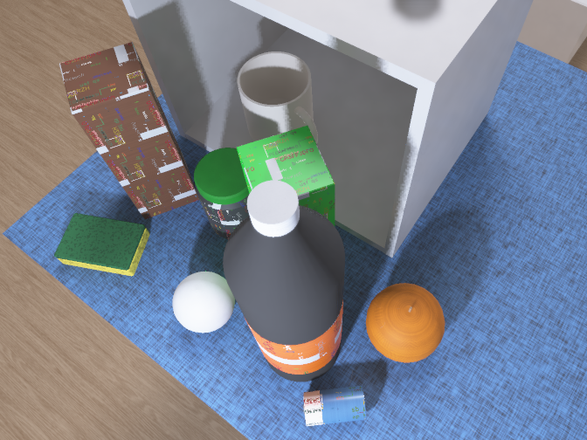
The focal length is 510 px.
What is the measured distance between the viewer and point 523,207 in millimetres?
633

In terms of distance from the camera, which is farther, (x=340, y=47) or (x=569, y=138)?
(x=569, y=138)

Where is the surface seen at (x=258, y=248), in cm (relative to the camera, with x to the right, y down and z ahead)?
(-2.1, 1.8, 32.1)

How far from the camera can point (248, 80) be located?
665 mm

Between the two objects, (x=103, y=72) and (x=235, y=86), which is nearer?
(x=103, y=72)

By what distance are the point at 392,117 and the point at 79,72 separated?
0.39m

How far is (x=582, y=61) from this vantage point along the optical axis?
172.3 cm

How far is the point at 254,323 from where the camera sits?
390mm

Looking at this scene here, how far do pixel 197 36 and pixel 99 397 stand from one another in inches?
39.97

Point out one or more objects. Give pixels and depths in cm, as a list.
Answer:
- ball (203,302): 53.6 cm
- bottle (288,281): 33.1 cm
- battery (334,405): 50.7 cm
- jar (222,189): 55.4 cm

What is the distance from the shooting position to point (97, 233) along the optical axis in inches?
24.78

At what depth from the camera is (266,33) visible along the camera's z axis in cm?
75.3

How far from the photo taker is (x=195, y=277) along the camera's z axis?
1.816 ft

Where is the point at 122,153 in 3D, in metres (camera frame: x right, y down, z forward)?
(-0.178, -0.070, 0.548)

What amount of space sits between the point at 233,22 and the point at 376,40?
35.6cm

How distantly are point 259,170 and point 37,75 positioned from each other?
1.72m

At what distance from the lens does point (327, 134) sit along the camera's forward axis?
69.3 centimetres

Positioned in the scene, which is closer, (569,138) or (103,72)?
(103,72)
